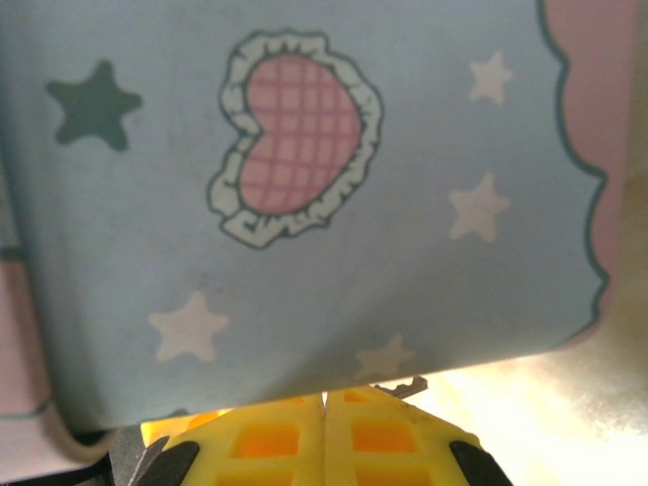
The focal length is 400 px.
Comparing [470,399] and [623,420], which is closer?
[623,420]

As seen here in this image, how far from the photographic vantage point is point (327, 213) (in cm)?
5.2

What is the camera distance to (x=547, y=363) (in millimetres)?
96

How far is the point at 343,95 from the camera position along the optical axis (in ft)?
0.16

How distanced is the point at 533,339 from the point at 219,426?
5.5cm

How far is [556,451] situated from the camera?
0.10 meters

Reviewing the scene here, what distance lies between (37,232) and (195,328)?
2.2cm

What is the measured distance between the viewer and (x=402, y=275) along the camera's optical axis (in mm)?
56

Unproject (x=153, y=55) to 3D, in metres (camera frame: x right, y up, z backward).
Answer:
(-0.019, 0.022, -0.044)

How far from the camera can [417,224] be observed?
5.4cm

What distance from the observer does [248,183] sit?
0.05 meters

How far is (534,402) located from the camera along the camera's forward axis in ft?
0.33

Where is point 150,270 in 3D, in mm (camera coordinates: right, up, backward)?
(-22, -3, -50)

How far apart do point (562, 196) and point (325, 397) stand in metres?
0.06

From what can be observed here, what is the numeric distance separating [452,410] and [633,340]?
0.218 feet

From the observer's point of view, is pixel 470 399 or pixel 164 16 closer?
pixel 164 16

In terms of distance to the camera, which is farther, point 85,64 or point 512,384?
point 512,384
